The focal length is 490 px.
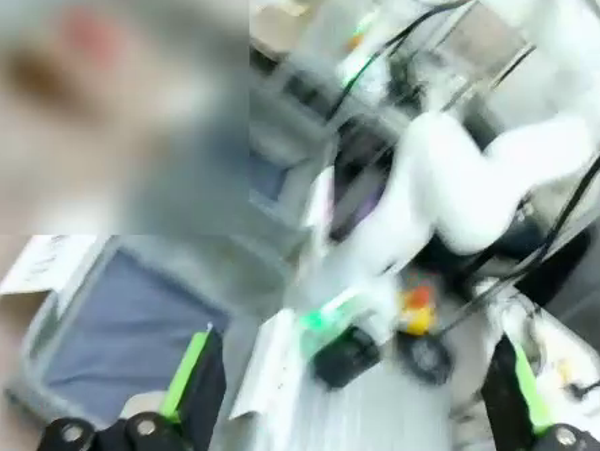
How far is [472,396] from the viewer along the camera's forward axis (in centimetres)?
80.1

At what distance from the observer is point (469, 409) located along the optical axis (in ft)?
2.524

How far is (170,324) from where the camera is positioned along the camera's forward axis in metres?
0.555

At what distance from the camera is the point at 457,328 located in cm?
93.8

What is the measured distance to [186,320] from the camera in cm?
57.4

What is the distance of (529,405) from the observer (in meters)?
0.104

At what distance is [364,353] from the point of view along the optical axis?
62.6 centimetres

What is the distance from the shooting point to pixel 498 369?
0.128 meters

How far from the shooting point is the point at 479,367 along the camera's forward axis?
87.6 cm
